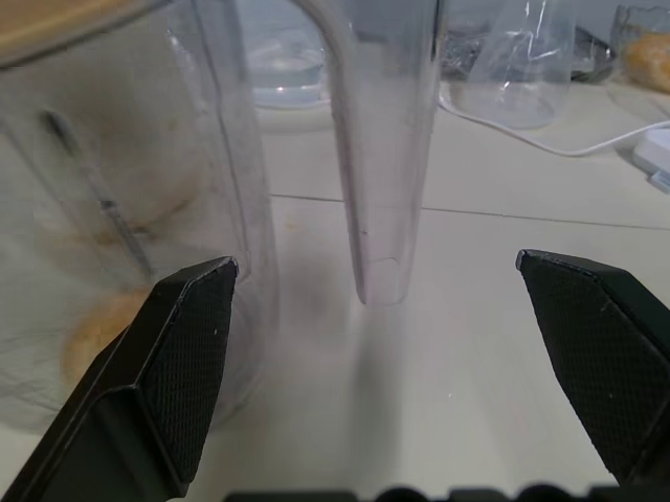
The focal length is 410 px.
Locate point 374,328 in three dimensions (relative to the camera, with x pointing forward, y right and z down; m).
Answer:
(0.225, 0.023, 0.042)

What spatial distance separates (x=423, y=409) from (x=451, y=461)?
0.03 meters

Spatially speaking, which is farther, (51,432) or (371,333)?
(371,333)

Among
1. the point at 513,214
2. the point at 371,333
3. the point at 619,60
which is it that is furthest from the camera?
the point at 619,60

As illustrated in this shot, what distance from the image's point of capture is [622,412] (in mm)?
68

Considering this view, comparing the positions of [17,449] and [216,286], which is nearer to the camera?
[216,286]

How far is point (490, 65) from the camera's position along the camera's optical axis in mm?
407

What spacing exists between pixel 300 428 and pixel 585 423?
0.435 ft

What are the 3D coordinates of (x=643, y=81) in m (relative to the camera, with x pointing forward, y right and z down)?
(0.460, 0.345, -0.189)

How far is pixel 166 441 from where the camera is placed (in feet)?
0.21

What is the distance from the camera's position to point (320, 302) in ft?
0.78

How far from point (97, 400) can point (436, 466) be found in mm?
158

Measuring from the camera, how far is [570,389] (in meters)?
0.08

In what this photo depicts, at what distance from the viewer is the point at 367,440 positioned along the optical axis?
183 millimetres

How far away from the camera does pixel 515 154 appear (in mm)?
371

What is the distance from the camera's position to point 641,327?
6.4 centimetres

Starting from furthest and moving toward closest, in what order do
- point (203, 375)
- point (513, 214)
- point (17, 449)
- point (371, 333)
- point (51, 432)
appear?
point (513, 214) > point (371, 333) > point (17, 449) > point (203, 375) > point (51, 432)

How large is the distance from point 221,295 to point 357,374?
13.1 cm

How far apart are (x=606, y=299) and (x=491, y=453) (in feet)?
0.44

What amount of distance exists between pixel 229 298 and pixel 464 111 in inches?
15.05

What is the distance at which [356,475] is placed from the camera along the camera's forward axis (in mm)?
172

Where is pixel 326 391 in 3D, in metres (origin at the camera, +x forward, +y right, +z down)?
(0.199, -0.003, 0.068)
